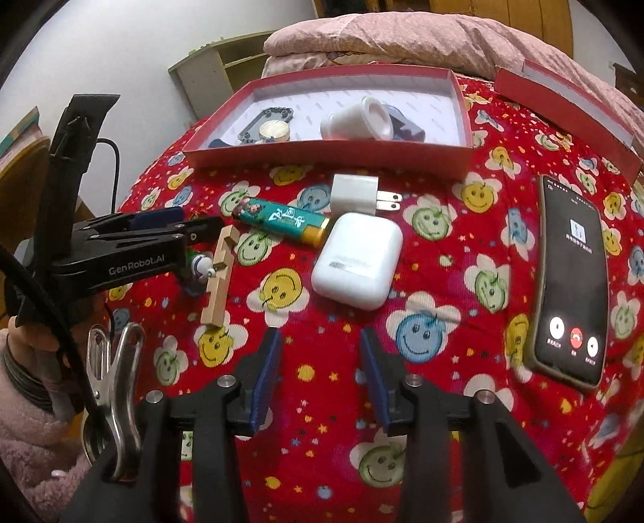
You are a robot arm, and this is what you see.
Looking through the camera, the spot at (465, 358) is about 0.109 m away.
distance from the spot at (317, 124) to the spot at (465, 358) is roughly 0.243 m
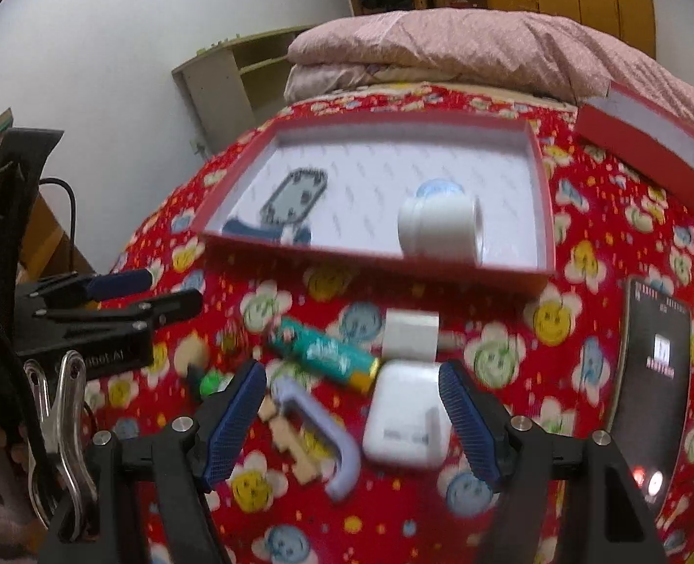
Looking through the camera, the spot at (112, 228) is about 1.040 m away.
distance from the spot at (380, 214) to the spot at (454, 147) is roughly 0.112 m
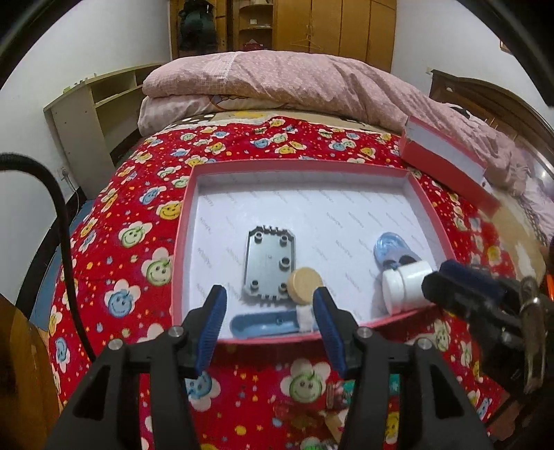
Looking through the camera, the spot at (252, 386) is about 0.134 m away.
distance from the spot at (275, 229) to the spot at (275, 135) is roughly 0.278 m
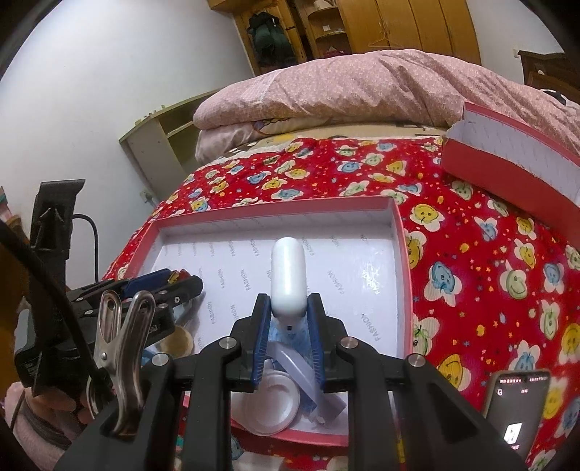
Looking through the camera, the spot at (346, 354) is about 0.073 m away.
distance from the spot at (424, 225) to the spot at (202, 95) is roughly 1.673 m
